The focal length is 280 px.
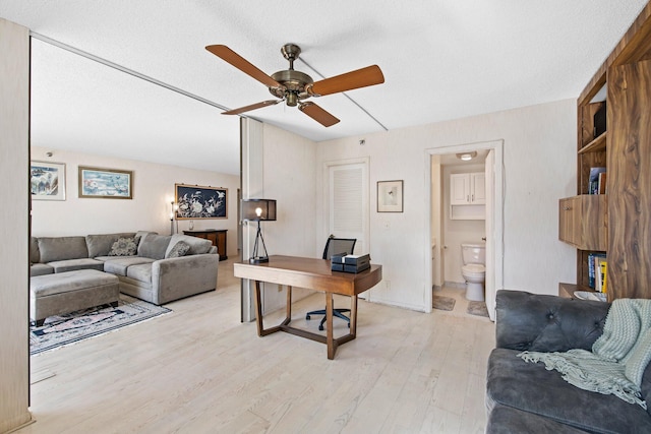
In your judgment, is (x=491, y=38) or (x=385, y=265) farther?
(x=385, y=265)

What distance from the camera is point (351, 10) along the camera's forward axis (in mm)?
1567

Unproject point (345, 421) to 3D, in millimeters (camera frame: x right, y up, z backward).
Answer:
(119, -1227, -1701)

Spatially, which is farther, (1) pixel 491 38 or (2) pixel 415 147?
(2) pixel 415 147

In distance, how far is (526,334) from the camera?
1648mm

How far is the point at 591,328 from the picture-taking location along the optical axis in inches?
61.7

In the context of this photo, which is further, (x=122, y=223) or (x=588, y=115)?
(x=122, y=223)

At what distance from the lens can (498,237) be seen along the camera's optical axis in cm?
310

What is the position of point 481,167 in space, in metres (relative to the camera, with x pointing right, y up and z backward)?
(2.56, 0.82, -4.64)

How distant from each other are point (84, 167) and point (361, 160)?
5045 millimetres

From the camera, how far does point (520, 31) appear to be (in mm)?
1753

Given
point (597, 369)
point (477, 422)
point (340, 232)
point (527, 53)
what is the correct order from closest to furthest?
point (597, 369)
point (477, 422)
point (527, 53)
point (340, 232)

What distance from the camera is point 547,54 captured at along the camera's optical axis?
2012 millimetres

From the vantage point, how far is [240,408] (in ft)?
5.96

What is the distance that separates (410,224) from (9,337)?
11.8 feet

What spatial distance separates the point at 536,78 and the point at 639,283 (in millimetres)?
1689

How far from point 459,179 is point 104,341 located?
5099 mm

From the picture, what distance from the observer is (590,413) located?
1.11 metres

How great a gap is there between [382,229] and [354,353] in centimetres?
179

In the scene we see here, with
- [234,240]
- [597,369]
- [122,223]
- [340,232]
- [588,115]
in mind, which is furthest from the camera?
[234,240]

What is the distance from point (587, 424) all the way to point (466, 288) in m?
3.59

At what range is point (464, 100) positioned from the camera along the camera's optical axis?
9.18 ft

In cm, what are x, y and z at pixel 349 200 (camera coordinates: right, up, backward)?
(35, 24, -417)
